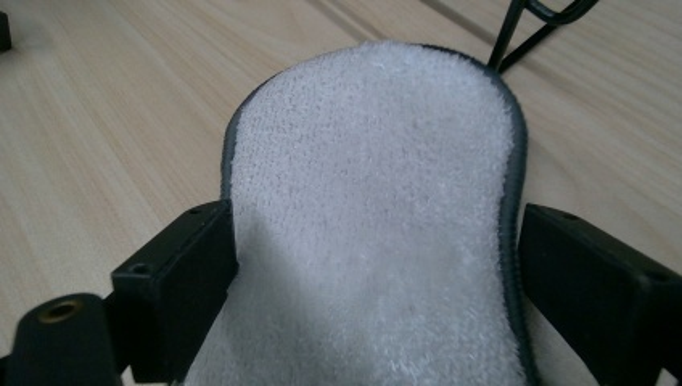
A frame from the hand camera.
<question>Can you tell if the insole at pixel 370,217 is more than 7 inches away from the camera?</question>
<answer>No</answer>
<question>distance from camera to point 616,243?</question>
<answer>6.6 centimeters</answer>
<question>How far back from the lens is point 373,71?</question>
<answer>11.5 centimeters</answer>
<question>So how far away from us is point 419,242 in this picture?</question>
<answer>8.8 centimeters</answer>
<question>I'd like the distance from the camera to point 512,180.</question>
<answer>9.2 centimeters</answer>
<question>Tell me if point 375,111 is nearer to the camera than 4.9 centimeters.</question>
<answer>No</answer>
